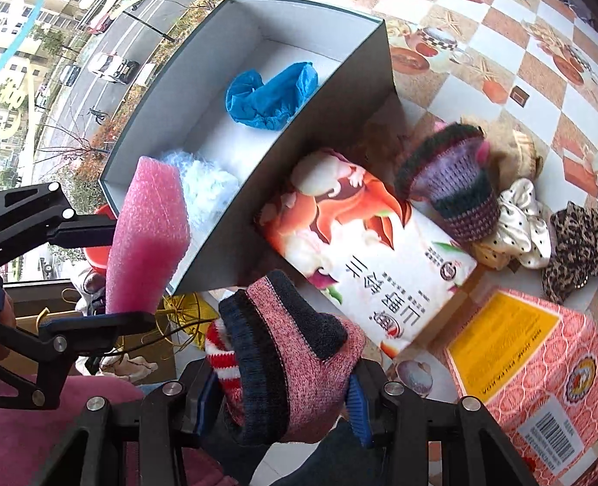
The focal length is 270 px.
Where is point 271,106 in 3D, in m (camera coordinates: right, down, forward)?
(-0.027, -0.148, 0.259)

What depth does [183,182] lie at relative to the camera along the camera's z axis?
27.9cm

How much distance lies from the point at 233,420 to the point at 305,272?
0.417 feet

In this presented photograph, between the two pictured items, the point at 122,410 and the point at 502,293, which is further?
the point at 502,293

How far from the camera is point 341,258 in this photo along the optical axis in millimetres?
182

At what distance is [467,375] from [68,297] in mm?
988

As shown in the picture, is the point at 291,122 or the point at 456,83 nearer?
the point at 291,122

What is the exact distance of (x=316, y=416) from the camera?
79 mm

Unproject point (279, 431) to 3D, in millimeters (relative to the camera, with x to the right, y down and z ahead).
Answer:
(-6, 62, 72)

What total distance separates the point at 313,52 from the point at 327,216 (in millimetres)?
232

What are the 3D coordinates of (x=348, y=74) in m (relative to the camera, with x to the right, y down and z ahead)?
(0.038, -0.127, 0.169)

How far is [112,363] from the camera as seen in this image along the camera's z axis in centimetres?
49.3

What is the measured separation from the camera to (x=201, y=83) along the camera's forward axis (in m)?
0.285

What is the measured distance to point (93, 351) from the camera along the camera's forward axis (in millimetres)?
84

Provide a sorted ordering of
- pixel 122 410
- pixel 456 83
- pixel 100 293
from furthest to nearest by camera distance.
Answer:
pixel 100 293 → pixel 456 83 → pixel 122 410

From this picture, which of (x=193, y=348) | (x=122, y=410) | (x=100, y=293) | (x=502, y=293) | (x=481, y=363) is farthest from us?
(x=193, y=348)

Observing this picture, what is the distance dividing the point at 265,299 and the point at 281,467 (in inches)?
51.55

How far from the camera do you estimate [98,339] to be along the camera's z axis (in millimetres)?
86

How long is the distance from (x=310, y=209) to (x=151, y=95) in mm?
238

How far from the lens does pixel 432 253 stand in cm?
16.1

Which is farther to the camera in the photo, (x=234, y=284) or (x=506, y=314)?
(x=234, y=284)

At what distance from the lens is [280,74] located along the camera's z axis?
0.240 meters

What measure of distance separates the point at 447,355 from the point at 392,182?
0.160m
